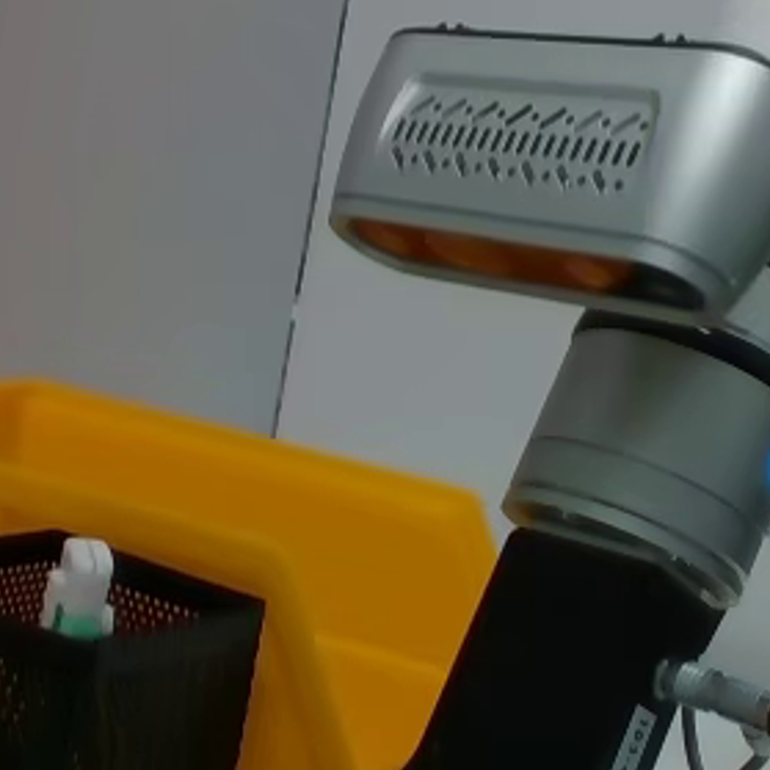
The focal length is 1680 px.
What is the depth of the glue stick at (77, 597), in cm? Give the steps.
Real size ≈ 2.2 cm
Edge pixels: (77, 539), (77, 638)
Apparent size = 638 - 539 = 99 px
Depth = focal length × real size / apparent size = 1680 × 2.2 / 99 = 37.3 cm
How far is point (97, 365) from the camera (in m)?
0.781
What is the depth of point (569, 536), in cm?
33.8
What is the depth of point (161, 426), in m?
0.592
